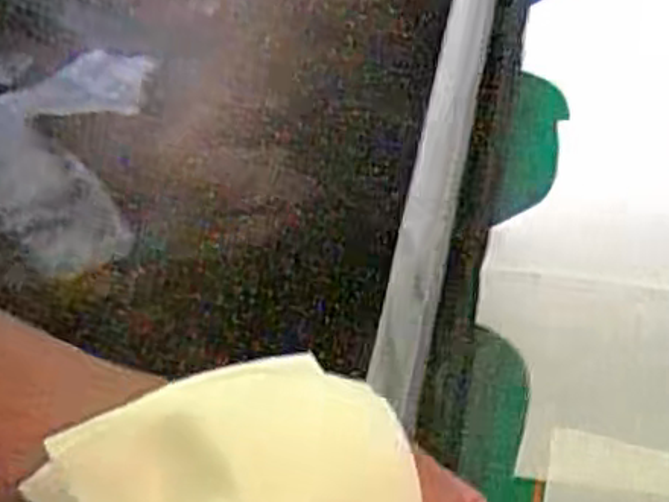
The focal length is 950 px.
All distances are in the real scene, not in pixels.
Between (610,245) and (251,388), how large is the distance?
32.9cm

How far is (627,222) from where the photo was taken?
26.44 inches

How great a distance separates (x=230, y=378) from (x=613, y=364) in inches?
12.39

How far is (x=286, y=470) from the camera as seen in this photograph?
436 millimetres

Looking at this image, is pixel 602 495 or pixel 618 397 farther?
pixel 618 397

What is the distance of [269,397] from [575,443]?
0.241 meters

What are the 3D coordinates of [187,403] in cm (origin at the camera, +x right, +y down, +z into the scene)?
(-6.4, 6.9, 44.1)

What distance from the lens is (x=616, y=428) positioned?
618 mm

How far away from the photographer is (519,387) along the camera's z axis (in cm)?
63.1

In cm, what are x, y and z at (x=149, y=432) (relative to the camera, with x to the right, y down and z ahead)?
(-7.9, 8.0, 43.5)

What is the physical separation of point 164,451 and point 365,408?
93 mm

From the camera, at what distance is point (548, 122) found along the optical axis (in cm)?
76.7

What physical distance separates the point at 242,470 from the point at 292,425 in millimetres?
30

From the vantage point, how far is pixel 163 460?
17.10 inches

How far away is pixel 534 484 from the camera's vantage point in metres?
0.581

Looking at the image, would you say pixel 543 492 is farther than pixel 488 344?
No

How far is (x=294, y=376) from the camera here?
1.513 ft

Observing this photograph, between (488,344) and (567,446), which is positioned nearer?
(567,446)

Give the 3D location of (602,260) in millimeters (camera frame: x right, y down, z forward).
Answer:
(194, 7, 670)

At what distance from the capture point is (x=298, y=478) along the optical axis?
1.432 ft

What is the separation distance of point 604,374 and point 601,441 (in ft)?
0.226
